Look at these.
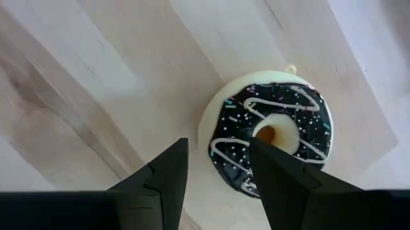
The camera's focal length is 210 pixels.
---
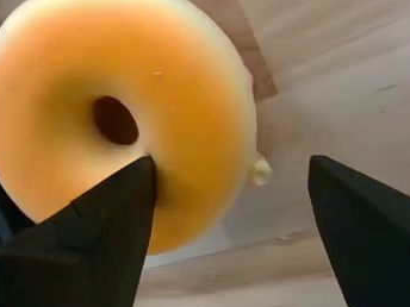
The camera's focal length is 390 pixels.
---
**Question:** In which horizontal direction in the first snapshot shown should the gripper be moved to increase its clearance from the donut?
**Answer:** Left

